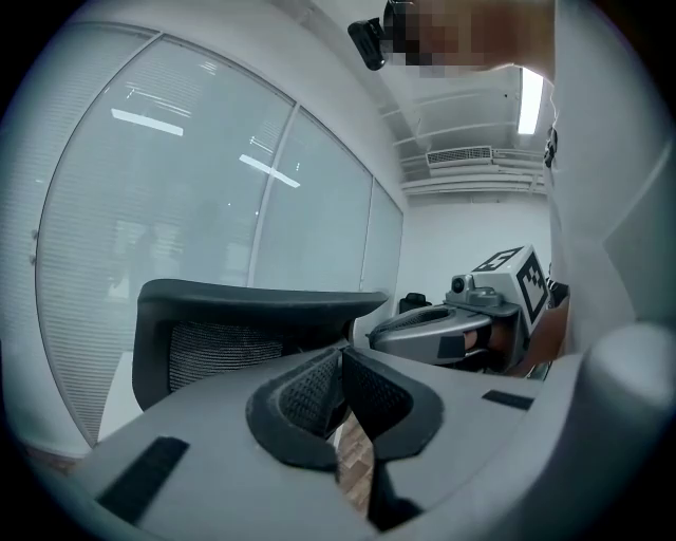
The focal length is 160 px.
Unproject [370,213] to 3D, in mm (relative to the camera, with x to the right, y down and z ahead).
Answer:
(294, -535, 1466)

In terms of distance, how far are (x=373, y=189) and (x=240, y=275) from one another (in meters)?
1.39

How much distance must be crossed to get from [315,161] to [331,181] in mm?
180

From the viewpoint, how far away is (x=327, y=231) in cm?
108.1

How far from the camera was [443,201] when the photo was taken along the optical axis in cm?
198.1

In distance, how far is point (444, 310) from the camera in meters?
0.15

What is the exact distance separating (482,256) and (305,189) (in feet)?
7.37

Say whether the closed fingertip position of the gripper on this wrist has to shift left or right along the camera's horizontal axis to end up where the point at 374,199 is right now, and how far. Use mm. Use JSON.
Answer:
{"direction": "right", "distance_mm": 341}

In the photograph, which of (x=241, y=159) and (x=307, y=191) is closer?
(x=241, y=159)

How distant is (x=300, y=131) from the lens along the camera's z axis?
790 millimetres

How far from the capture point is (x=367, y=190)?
55.10 inches

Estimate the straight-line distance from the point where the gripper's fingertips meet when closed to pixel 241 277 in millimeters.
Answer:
748

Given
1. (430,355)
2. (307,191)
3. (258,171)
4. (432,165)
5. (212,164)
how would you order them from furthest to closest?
(432,165)
(307,191)
(258,171)
(212,164)
(430,355)

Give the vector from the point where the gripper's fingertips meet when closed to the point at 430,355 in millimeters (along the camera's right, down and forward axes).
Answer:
(59, 10, -10)

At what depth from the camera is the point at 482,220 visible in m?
1.69

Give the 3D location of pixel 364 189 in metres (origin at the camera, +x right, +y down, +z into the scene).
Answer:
(0.235, -0.741, 1.374)

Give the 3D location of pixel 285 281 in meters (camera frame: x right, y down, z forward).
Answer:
(-0.304, 0.068, 0.872)

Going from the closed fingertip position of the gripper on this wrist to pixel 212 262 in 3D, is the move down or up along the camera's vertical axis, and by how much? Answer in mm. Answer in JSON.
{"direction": "up", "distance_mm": 84}

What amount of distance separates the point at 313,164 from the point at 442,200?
2015 millimetres

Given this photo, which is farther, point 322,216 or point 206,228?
point 322,216

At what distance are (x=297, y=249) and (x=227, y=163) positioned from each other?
57.3 centimetres

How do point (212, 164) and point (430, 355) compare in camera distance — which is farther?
point (212, 164)

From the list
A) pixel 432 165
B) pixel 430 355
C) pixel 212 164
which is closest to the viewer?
pixel 430 355

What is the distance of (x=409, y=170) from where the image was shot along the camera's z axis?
2055 millimetres

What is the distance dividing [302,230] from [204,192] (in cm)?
54.3

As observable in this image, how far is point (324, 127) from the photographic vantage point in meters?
0.91

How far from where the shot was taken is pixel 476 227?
1729 millimetres
